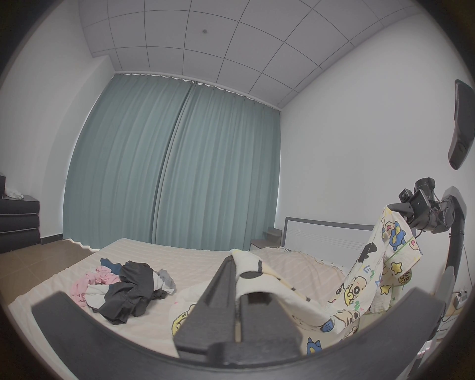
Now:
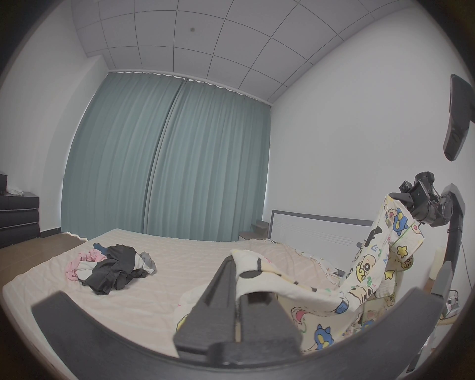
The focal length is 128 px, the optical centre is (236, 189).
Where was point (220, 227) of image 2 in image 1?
[232, 235]
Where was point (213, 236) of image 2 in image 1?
[225, 244]
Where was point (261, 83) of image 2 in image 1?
[271, 88]
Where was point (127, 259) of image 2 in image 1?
[146, 281]
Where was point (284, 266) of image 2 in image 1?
[307, 276]
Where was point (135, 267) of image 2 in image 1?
[154, 289]
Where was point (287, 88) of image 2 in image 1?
[297, 94]
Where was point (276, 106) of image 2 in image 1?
[285, 111]
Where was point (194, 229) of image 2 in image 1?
[205, 237]
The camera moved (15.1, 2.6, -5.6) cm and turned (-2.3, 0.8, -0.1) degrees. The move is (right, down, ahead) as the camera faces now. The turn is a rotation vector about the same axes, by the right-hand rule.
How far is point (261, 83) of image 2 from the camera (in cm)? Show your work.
Same point in image 1: (271, 88)
Lens distortion: too large to triangulate
Estimated depth ≈ 178.6 cm
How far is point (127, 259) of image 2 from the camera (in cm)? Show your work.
Same point in image 1: (146, 281)
Lens distortion: too large to triangulate
Estimated depth ≈ 46.5 cm
